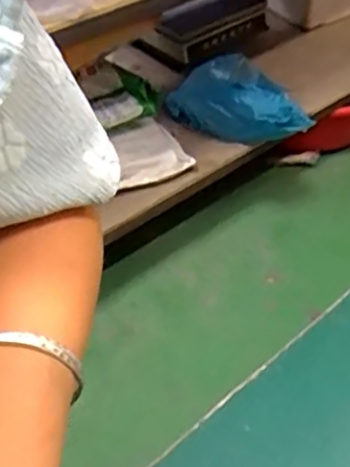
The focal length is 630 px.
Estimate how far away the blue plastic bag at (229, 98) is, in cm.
126.2
